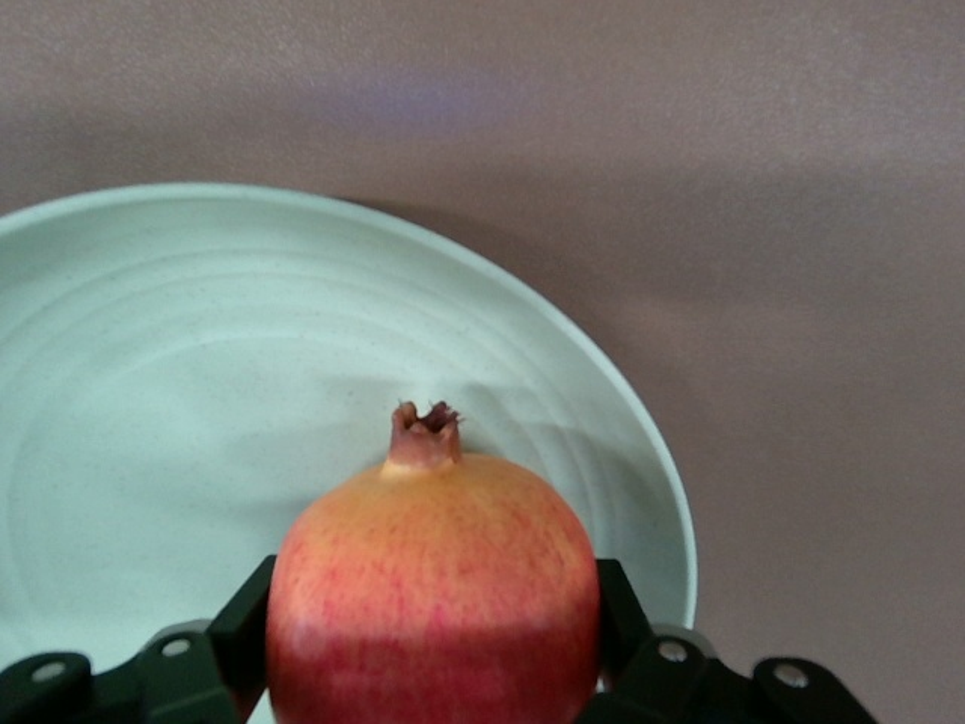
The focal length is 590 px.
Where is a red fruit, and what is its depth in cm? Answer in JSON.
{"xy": [433, 599], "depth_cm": 10.2}
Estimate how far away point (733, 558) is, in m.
0.181
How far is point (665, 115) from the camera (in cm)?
13.6
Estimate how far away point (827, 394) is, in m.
0.163
